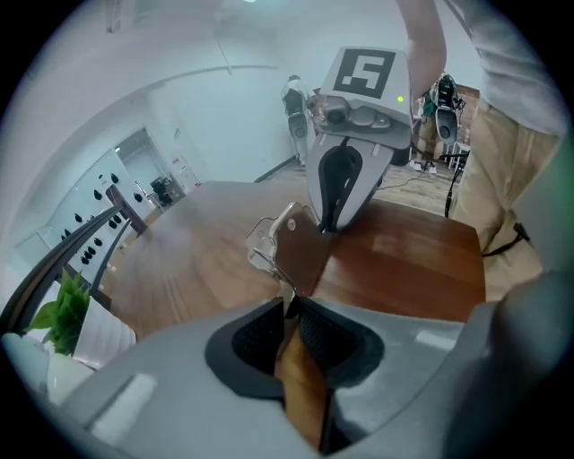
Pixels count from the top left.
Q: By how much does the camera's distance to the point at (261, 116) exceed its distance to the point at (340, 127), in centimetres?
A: 190.1
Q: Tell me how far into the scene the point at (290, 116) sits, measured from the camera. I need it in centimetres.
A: 183.0
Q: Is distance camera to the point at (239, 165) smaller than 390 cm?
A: Yes
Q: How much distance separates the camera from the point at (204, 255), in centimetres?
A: 21.2
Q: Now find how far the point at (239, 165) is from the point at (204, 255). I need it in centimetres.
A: 231.8
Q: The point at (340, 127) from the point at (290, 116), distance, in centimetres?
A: 247.0
